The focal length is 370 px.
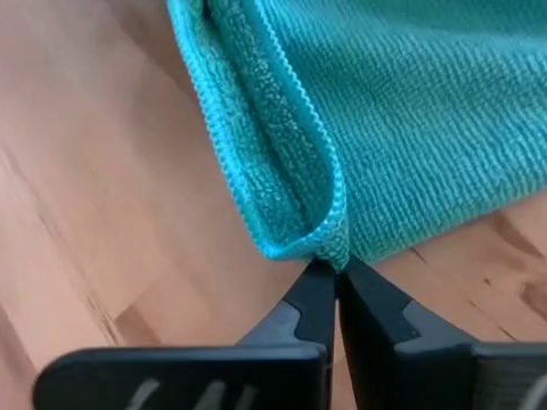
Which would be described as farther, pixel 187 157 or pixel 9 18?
pixel 9 18

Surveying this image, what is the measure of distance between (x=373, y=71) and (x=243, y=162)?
0.049m

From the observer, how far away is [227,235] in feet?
0.431

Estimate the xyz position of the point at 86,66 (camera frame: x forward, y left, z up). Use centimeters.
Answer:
(15.9, 7.7, 5.7)

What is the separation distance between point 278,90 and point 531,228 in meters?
0.085

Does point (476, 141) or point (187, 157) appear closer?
point (476, 141)

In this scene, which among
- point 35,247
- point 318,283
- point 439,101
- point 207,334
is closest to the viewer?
point 318,283

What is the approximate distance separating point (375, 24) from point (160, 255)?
10.9 centimetres

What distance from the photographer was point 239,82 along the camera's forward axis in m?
0.126

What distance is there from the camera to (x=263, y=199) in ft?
0.375

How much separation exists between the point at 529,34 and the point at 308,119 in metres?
0.068

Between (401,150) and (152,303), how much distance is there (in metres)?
0.104

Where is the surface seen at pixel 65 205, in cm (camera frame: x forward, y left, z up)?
(15.8, 8.5, 0.0)

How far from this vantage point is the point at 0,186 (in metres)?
0.171

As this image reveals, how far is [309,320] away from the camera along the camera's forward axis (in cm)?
6.6

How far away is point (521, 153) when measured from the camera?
0.319 ft

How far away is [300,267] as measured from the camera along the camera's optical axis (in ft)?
0.399

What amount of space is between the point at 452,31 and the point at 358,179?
2.09 inches

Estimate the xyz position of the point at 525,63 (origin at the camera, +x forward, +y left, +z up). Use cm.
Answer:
(9.8, -7.0, 3.9)

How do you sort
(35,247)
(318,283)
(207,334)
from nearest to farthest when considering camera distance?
(318,283) → (207,334) → (35,247)

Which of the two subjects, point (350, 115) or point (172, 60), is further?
point (172, 60)

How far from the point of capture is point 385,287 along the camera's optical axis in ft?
0.261

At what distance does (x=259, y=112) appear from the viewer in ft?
0.399
